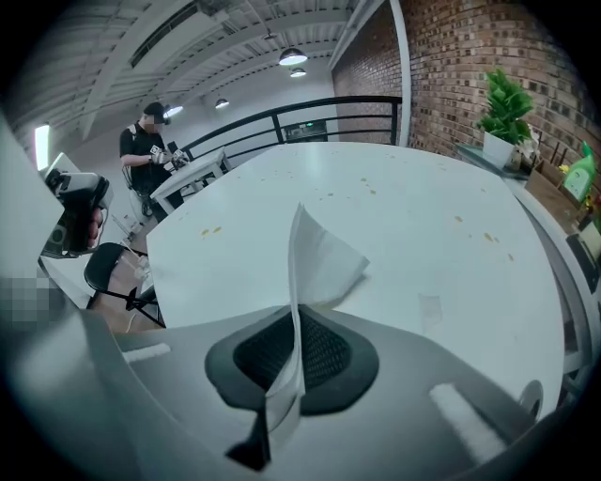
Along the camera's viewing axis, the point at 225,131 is 146.5 cm out.
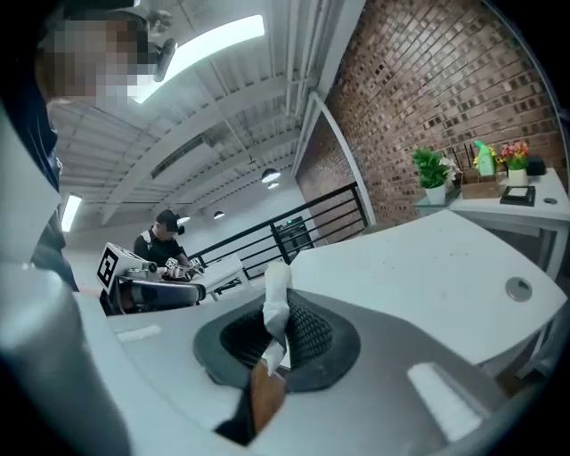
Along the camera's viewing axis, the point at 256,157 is 331.6 cm out.
